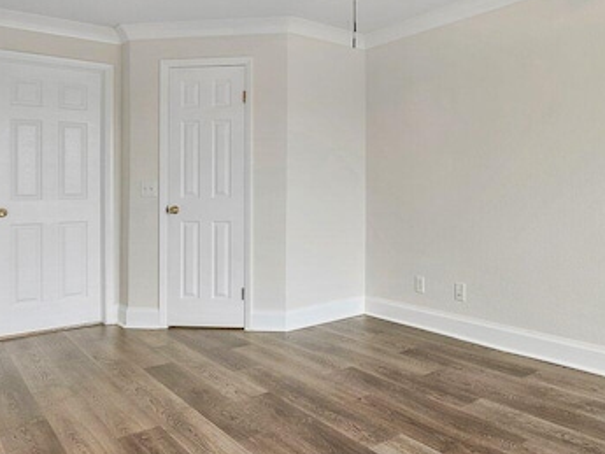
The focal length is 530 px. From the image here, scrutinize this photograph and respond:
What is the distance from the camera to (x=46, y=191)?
4.54 metres

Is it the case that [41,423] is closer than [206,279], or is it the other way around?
[41,423]

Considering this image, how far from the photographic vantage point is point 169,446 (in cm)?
245

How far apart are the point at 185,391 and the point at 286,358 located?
742 millimetres

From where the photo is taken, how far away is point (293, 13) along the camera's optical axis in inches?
161

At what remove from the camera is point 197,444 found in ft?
8.03

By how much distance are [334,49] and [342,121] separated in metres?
0.60

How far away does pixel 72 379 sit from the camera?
134 inches

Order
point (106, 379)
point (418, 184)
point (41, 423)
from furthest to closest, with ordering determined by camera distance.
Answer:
point (418, 184)
point (106, 379)
point (41, 423)

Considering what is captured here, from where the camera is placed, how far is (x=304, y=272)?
4407 millimetres

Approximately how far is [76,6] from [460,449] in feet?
12.8

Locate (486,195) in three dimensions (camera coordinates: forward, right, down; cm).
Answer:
(361, 131, -22)

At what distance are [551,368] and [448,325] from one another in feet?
3.10

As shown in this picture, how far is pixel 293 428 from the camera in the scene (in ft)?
8.33

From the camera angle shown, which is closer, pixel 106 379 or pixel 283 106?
pixel 106 379

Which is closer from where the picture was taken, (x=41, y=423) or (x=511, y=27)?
(x=41, y=423)

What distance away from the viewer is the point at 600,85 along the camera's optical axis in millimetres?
2894

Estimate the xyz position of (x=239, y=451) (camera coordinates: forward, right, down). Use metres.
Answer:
(2.35, -0.25, 0.96)

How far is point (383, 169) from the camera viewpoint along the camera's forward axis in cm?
450

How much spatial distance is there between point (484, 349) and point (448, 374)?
587mm

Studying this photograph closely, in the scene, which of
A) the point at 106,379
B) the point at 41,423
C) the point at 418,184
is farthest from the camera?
the point at 418,184

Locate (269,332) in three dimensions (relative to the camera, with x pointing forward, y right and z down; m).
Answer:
(4.28, -0.23, 0.83)

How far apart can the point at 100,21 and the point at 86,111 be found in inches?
28.1
